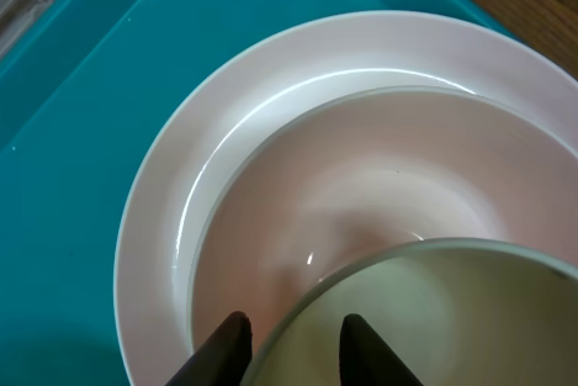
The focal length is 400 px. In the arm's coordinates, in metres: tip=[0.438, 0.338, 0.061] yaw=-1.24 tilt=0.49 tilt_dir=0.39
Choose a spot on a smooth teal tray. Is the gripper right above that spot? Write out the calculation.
Smooth teal tray: pixel (32, 157)
Going straight down, the gripper lands at: (298, 295)
Error right in the picture ~ -0.111 m
Error up in the picture ~ 0.052 m
Picture right, in the arm's axes = (cos(yaw), sin(yaw)) = (cos(-1.24), sin(-1.24)) = (0.325, -0.946)
Picture up, in the arm's axes = (-sin(yaw), cos(yaw)) = (0.946, 0.325)
Move = error right * picture right + error up * picture up = -0.111 * (0.325, -0.946) + 0.052 * (0.946, 0.325) = (0.013, 0.122) m
Goal = tip + move = (0.438, 0.338) + (0.013, 0.122) = (0.451, 0.460) m
Distance to move = sqrt(0.013**2 + 0.122**2) = 0.123 m
Lined up (within 0.02 m)? 0.123 >= 0.02, so no
